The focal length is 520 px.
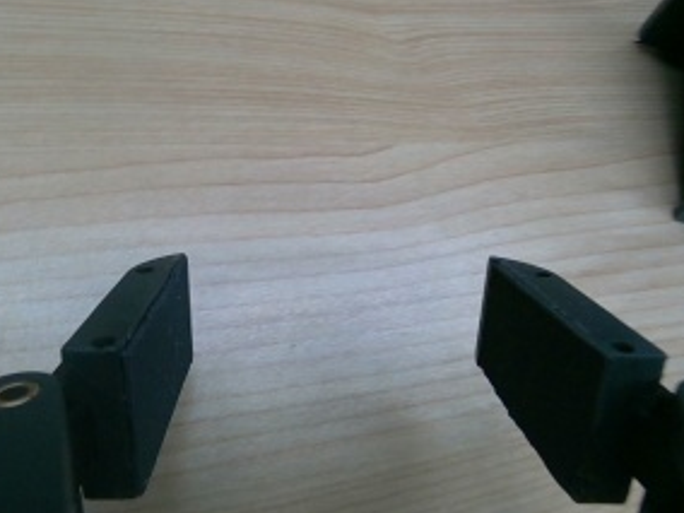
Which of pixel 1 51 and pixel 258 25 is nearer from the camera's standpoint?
pixel 1 51

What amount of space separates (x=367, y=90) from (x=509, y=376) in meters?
0.11

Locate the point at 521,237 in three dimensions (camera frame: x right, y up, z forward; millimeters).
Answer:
(52, 6, 159)

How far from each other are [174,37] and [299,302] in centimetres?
9.8

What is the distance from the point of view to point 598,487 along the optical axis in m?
0.08

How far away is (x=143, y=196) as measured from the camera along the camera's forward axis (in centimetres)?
13.4

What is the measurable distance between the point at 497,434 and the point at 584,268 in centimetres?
6.0

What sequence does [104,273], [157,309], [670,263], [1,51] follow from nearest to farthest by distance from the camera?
[157,309] → [104,273] → [1,51] → [670,263]

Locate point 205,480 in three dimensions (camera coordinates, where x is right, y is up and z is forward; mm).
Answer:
(-29, -47, 106)

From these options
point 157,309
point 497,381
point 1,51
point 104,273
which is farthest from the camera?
point 1,51

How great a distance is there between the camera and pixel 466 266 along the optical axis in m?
0.15

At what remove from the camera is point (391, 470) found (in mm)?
117

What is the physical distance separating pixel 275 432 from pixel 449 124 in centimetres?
11.3

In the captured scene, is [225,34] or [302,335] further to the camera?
[225,34]

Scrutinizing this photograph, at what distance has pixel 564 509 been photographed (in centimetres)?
12.2

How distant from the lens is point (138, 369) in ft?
0.22

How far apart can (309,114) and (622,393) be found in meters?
0.12

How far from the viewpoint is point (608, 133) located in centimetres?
19.2

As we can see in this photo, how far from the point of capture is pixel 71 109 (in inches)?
5.52

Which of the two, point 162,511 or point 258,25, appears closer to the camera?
point 162,511

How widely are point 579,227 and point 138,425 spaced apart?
0.470 ft

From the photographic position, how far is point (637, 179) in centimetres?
18.3

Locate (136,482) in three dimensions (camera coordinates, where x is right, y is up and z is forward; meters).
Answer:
(-0.028, -0.031, 0.068)
